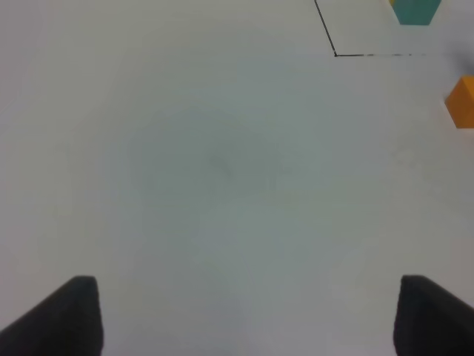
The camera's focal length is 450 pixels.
Input: Please report the distance between the fingertips and the orange block at x=460, y=103. Answer in mm.
Output: 442 millimeters.
